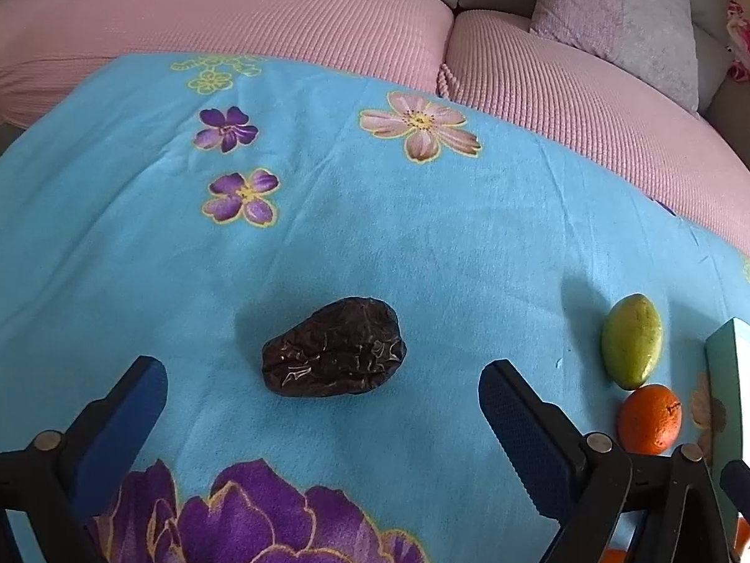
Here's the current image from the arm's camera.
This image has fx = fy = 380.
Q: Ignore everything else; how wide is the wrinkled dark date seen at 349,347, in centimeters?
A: 3.3
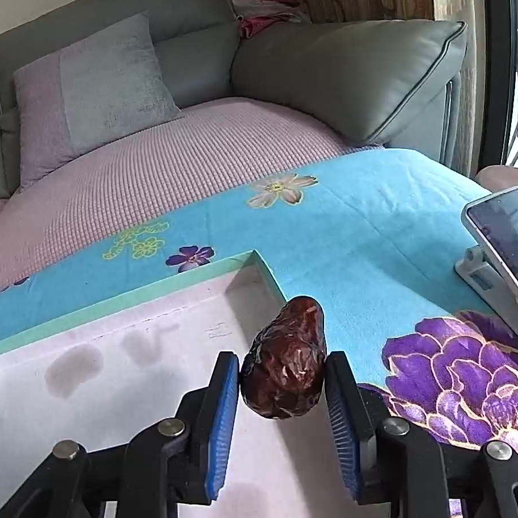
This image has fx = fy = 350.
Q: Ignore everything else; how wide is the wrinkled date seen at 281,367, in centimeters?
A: 2.5
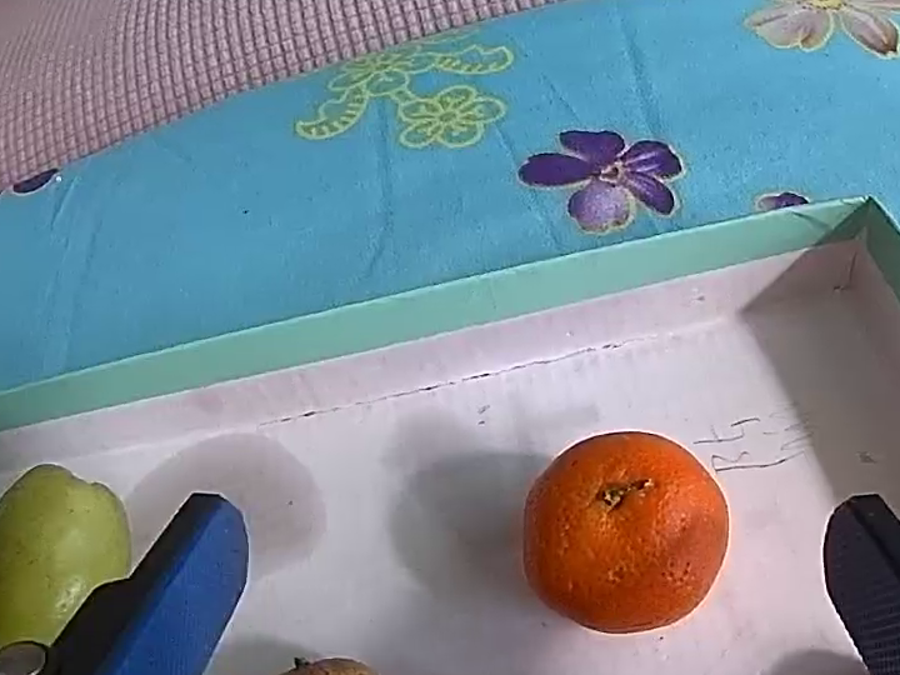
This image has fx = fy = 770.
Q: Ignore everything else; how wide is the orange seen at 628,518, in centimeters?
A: 3.6
